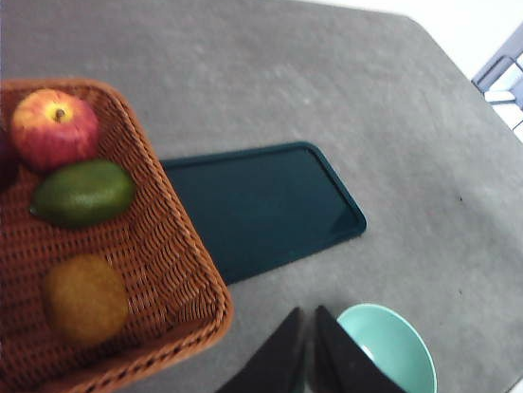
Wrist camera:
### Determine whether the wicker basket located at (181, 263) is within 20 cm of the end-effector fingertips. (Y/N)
N

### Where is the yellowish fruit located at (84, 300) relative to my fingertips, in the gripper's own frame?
left: 16.8 cm, down: 10.0 cm, forward: 17.4 cm

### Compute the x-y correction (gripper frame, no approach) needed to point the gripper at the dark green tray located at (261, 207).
left: 5.9 cm, down: 9.9 cm

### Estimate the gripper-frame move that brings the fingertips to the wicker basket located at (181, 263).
left: 11.5 cm, down: 10.1 cm, forward: 23.5 cm

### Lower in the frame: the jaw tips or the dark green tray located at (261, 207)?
the jaw tips

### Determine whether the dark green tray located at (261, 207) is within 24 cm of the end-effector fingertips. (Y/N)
N

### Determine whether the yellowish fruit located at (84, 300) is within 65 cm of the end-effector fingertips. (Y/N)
Y

